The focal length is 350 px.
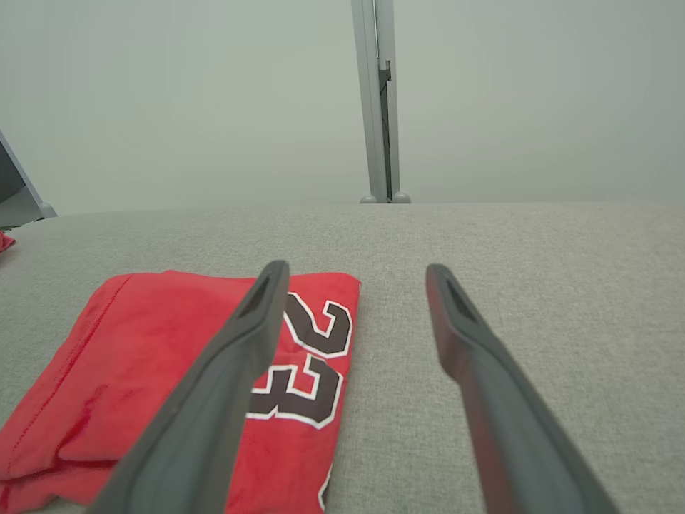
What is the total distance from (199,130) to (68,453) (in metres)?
0.69

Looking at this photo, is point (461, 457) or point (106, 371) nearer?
point (461, 457)

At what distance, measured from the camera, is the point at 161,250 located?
403mm

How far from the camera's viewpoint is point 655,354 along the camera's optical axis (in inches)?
8.14

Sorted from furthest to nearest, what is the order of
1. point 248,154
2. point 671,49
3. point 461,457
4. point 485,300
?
point 248,154 > point 671,49 > point 485,300 > point 461,457

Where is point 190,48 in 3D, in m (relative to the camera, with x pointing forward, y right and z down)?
(0.652, -0.286, -0.392)

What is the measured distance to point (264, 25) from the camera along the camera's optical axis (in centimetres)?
59.9

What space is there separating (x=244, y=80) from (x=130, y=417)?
25.11 inches

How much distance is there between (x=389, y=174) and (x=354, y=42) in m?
0.25

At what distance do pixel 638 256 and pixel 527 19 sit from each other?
1.412ft

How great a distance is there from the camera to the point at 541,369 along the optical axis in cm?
21.0

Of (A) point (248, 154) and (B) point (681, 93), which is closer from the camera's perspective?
(B) point (681, 93)

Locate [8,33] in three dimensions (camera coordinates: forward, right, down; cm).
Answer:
(72.6, -71.4, -47.7)

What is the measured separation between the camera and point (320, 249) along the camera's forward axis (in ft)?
1.17

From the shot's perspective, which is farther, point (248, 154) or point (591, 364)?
point (248, 154)

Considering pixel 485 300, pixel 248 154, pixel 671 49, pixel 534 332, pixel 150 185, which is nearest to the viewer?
pixel 534 332

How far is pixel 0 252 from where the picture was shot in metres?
0.48

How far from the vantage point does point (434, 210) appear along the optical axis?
0.42m

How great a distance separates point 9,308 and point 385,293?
372 mm

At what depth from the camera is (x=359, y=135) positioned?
0.67 m

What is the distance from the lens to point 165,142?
0.78 meters

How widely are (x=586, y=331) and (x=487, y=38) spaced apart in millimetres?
513

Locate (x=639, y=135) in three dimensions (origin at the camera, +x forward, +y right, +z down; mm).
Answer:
(552, 509, -209)
